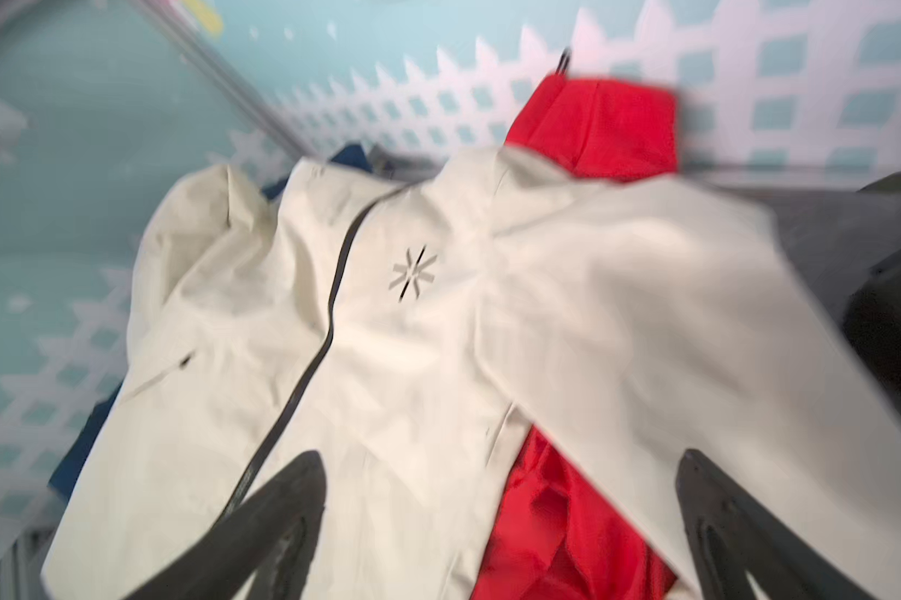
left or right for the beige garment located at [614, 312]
The answer is right.

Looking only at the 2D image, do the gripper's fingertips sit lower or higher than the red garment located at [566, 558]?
The gripper's fingertips are higher in the 2D image.

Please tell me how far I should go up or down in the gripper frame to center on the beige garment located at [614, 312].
Move 24 mm down.

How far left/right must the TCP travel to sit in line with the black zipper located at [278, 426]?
Best guess: 221 mm left.

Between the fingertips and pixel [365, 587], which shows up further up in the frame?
In the frame, the fingertips appear further up.

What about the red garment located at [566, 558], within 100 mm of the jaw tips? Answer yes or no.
no

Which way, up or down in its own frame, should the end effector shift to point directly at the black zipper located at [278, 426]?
Go down.

